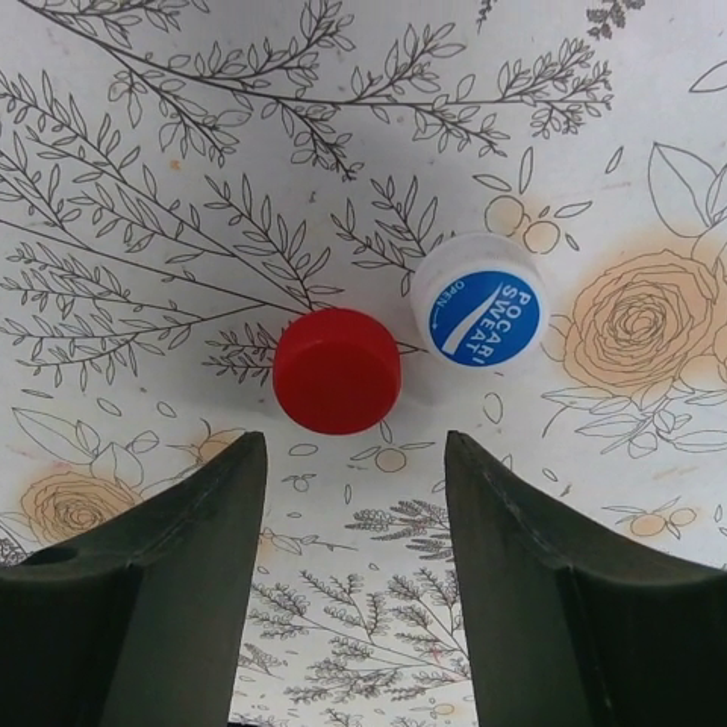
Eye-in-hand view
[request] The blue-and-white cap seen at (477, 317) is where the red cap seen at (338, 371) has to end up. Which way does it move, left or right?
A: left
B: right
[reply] B
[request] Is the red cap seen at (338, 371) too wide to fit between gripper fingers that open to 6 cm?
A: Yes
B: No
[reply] B
